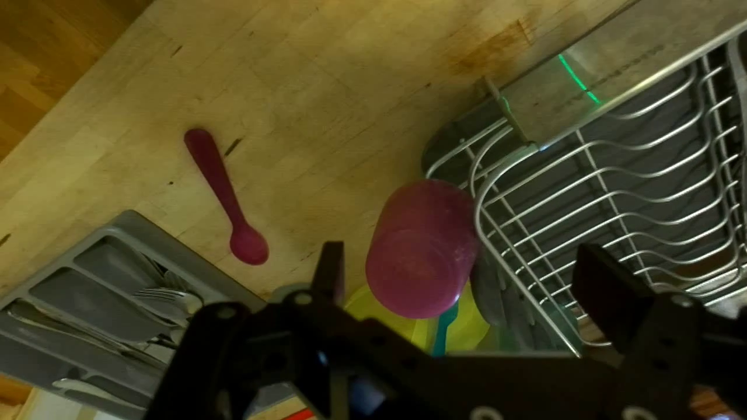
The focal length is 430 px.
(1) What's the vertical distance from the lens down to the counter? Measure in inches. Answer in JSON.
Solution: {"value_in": 12.3}
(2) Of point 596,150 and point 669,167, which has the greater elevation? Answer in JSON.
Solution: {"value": "point 669,167"}
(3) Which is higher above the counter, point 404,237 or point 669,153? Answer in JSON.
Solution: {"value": "point 404,237"}
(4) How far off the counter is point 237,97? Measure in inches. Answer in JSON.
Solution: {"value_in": 0.0}
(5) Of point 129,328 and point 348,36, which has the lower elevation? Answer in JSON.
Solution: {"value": "point 348,36"}
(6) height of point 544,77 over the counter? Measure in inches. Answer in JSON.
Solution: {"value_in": 2.6}
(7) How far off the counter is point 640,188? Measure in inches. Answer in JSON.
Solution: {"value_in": 2.4}
